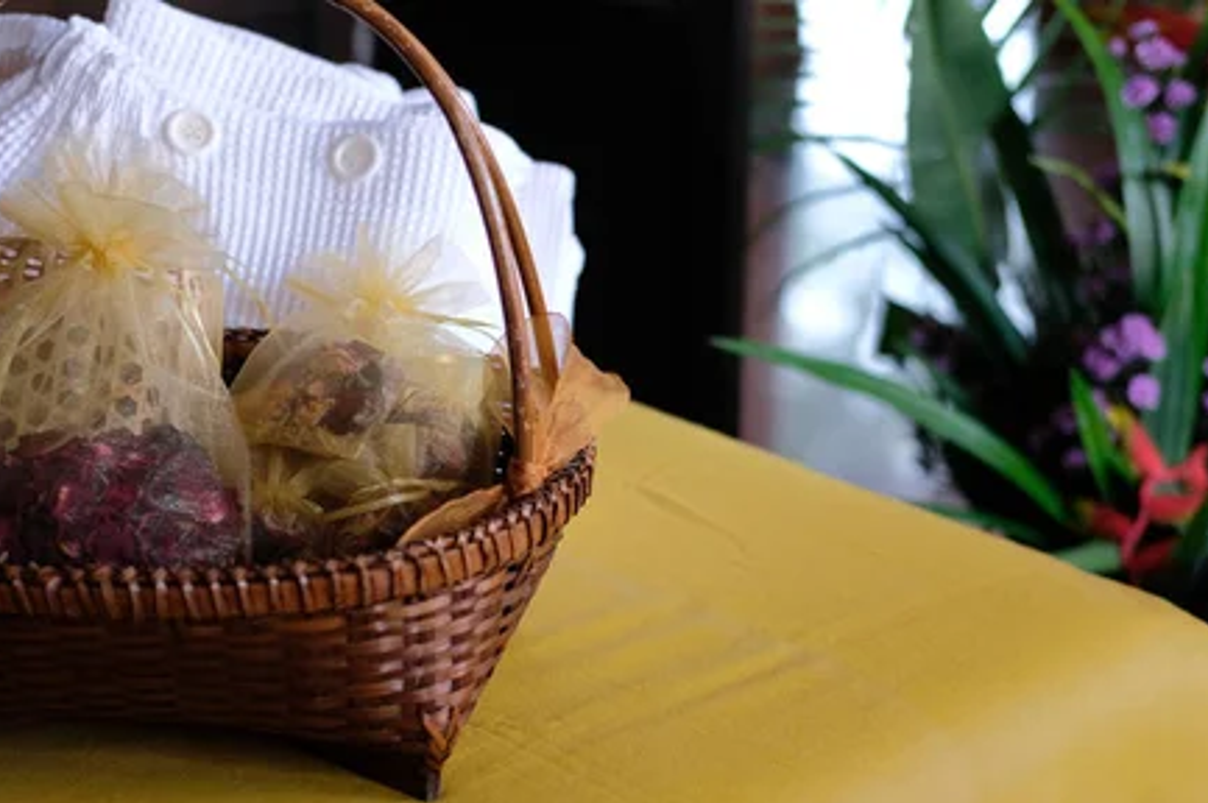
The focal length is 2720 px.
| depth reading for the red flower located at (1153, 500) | 5.4 ft |
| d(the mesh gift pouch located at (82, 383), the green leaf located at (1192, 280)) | 2.6 ft |
